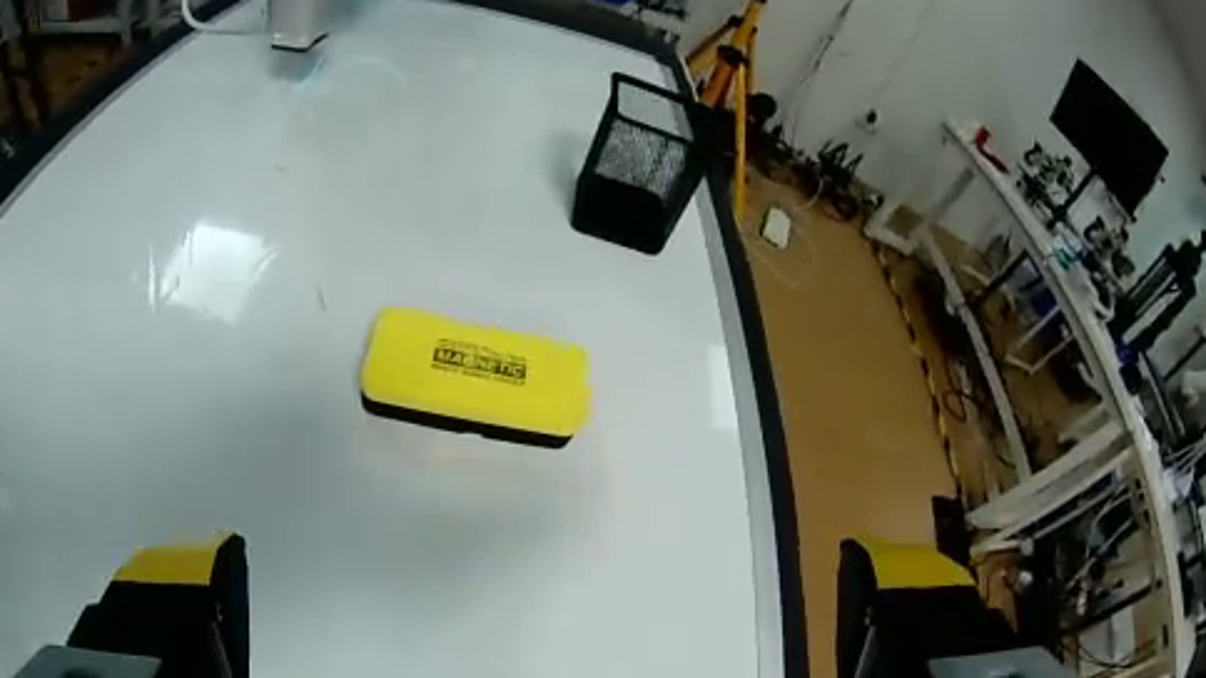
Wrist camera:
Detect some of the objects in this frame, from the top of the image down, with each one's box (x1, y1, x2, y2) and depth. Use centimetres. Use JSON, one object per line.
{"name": "black mesh pen holder", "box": [571, 72, 705, 254], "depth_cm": 32.7}
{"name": "yellow whiteboard eraser", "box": [361, 309, 591, 446], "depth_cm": 25.0}

